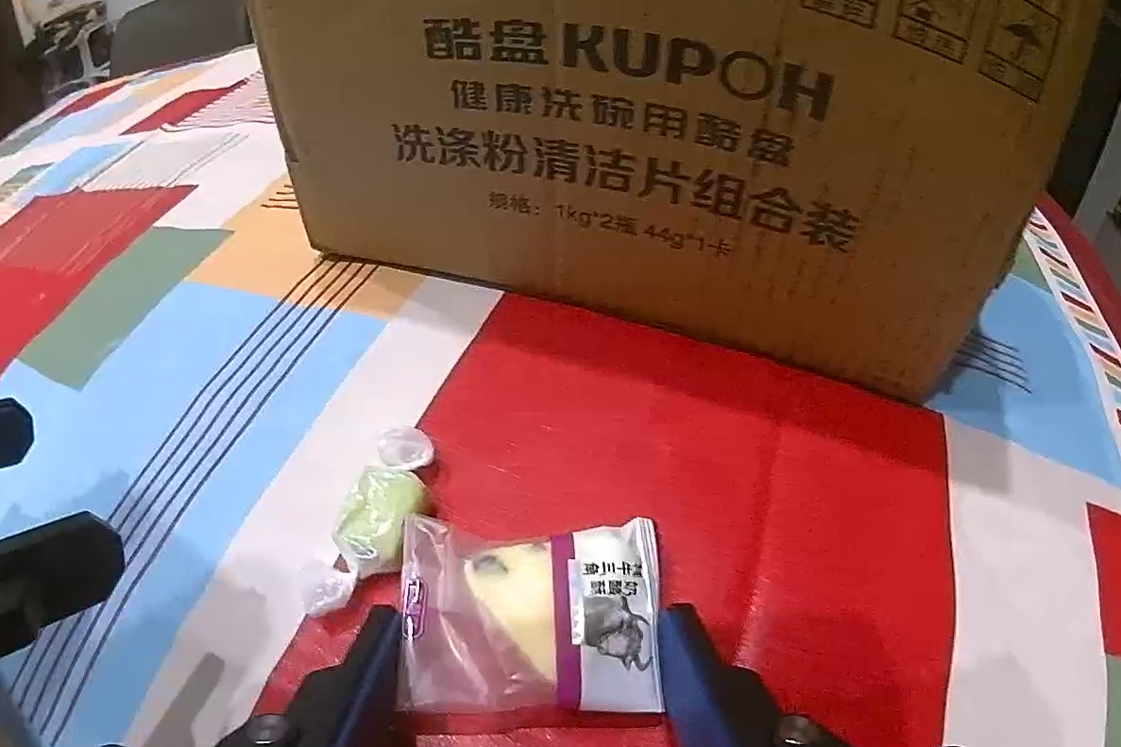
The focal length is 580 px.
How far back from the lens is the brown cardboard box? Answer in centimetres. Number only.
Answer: 10.8
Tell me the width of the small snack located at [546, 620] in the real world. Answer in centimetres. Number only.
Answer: 3.4
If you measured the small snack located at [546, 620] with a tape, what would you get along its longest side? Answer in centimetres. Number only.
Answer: 5.2
